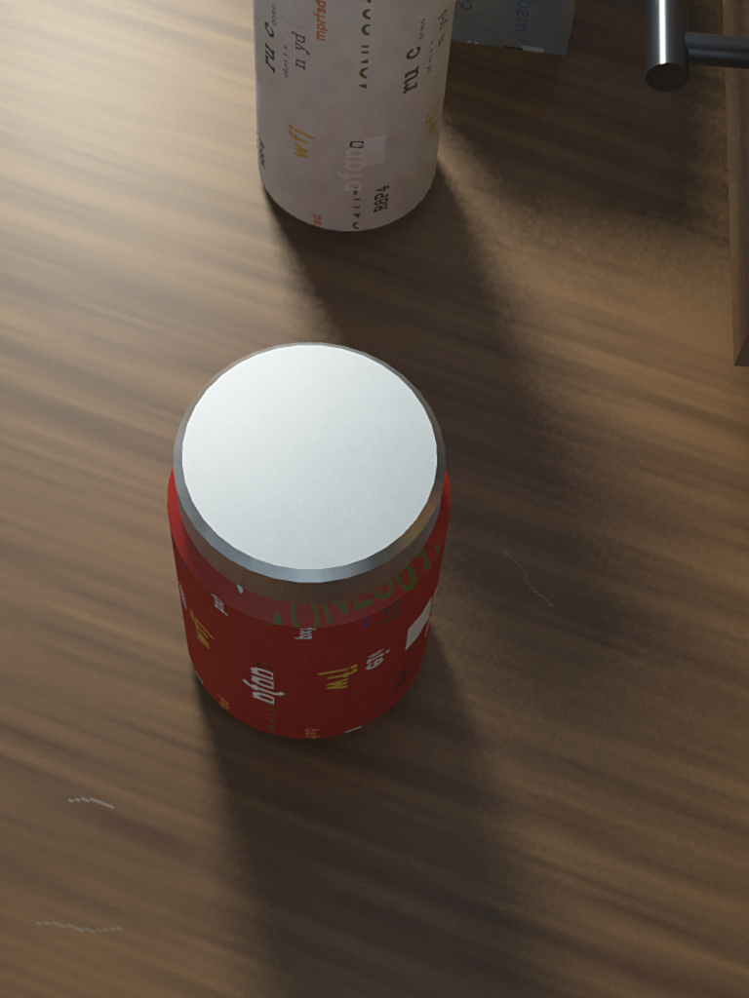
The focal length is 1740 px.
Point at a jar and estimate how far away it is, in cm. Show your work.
Pixel: (308, 536)
Opposite edges: (169, 518), (441, 561)
Apparent size = sqrt((441 - 169)^2 + (561 - 518)^2) = 275 px
Physical size ≈ 6.0 cm
Depth = focal length * physical size / apparent size = 1740 * 6.0 / 275 = 38.0 cm
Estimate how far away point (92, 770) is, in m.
0.433
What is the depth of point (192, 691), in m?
0.443
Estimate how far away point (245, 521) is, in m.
0.357
